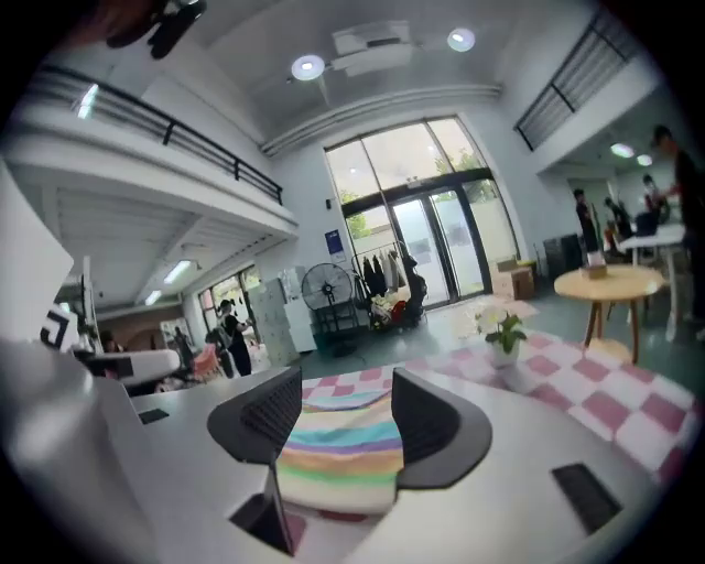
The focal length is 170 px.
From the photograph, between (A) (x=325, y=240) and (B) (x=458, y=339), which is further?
(A) (x=325, y=240)

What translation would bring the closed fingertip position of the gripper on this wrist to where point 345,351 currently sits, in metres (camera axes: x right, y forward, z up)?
(-0.026, 2.394, -0.950)

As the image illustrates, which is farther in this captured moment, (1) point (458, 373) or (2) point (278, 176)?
(2) point (278, 176)

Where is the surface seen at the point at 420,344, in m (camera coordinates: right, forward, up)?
(0.956, 2.024, -0.744)

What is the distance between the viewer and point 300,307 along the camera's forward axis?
303.2cm

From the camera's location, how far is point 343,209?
3.432m

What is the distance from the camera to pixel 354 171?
132.07 inches

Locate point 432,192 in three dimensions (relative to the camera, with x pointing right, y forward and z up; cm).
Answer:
(179.4, 301.2, 202.1)

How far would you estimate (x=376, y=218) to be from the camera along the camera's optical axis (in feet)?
10.995

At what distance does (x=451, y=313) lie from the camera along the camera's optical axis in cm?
267.3

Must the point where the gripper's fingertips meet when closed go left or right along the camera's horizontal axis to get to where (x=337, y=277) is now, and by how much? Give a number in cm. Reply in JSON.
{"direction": "left", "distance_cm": 15.6}

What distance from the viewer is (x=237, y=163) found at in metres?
2.147

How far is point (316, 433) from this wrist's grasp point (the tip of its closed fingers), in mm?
295

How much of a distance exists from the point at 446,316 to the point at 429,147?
3.764 metres

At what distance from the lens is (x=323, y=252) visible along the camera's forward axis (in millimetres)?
3360

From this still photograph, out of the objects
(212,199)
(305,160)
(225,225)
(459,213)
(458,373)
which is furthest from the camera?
(305,160)

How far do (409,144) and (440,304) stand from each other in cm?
370.0

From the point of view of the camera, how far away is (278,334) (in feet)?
10.806

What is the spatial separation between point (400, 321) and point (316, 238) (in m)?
2.344

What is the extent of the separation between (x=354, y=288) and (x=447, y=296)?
6.379 ft

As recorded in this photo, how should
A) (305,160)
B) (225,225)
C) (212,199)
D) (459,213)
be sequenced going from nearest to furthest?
(212,199)
(225,225)
(459,213)
(305,160)

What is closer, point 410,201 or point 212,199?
point 212,199

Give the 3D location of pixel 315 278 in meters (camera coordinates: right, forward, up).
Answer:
(-0.498, 2.565, 0.149)

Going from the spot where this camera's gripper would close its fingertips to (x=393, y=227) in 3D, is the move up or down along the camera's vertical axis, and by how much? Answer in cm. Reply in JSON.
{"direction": "up", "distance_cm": 129.8}

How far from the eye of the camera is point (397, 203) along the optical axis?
10.578ft

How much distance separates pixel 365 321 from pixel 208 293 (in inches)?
199.27

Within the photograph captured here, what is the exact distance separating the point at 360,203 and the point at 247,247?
2.933 m
